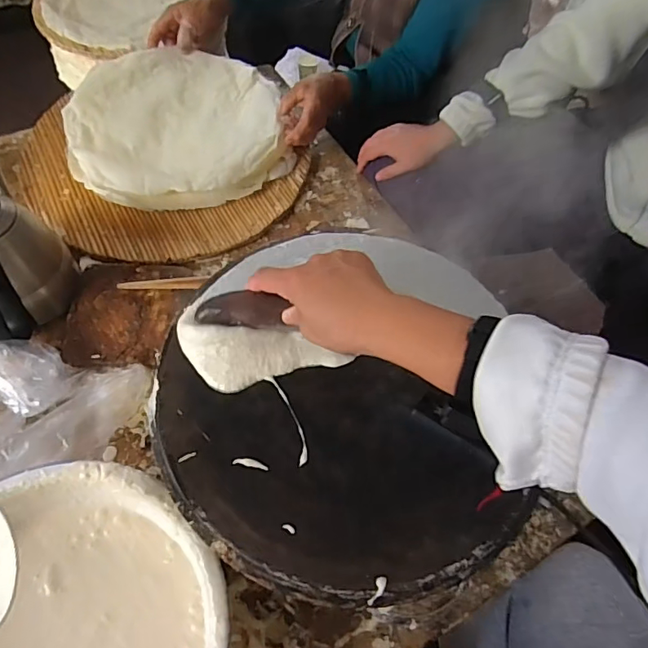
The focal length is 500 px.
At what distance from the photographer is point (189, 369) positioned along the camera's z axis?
1.568ft

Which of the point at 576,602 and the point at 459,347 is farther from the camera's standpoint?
the point at 576,602

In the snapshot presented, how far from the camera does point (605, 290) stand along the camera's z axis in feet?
2.488

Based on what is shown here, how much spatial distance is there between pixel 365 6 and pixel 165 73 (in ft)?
1.365

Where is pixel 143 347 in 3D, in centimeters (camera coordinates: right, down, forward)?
(-22.6, 2.9, 62.7)

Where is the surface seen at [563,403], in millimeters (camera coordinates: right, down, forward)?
(139, 46, 293)

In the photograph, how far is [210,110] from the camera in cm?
82.2

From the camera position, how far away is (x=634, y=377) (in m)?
0.283

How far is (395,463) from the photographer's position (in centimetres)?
43.7

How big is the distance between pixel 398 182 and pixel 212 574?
0.609m

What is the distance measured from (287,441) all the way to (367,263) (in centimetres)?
17.2

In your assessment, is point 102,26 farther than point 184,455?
Yes

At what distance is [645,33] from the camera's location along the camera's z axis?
2.027ft

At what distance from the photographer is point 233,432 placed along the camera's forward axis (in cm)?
45.0

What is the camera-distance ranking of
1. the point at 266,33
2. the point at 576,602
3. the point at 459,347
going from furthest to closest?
1. the point at 266,33
2. the point at 576,602
3. the point at 459,347

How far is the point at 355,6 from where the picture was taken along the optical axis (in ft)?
3.304

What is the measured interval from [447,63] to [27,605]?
1.065m

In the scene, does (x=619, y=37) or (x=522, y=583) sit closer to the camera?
(x=522, y=583)

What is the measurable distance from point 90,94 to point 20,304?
0.394 meters

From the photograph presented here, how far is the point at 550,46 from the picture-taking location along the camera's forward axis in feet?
2.168

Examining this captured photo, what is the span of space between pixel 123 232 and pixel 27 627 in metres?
0.493

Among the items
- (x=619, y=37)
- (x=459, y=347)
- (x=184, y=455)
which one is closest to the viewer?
(x=459, y=347)

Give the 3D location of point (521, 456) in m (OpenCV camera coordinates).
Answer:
(0.123, 0.083, 0.315)
